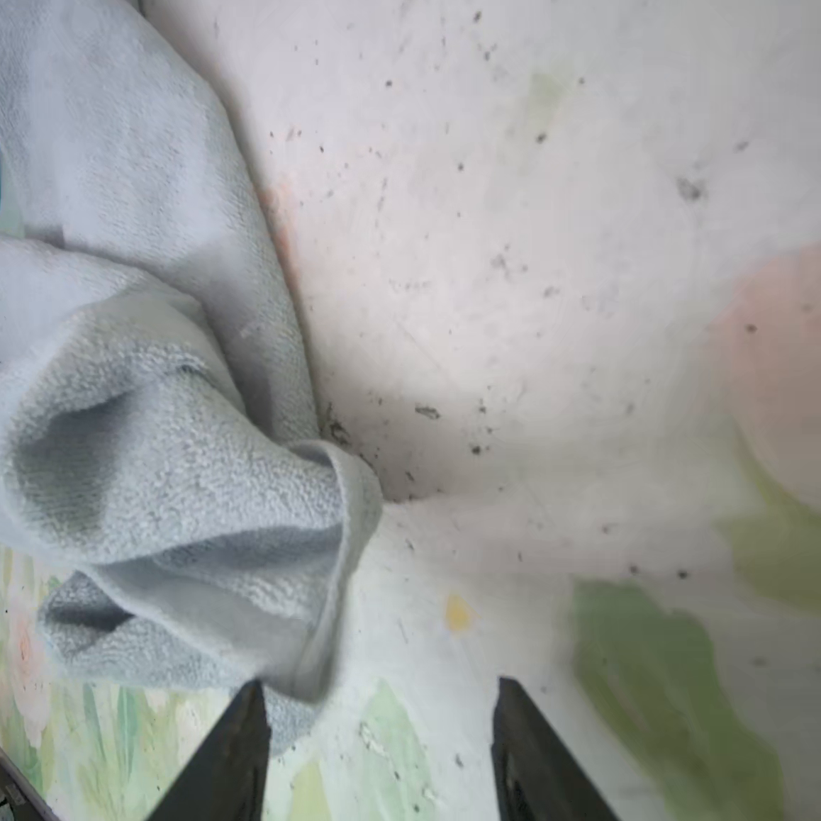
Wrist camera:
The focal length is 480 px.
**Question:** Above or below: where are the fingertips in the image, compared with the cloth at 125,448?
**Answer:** below

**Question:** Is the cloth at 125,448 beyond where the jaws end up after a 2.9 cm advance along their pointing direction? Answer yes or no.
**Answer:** yes

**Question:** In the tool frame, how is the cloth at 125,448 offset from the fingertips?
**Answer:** left 63 mm / up 30 mm / forward 45 mm

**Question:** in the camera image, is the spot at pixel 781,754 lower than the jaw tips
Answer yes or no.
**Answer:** yes

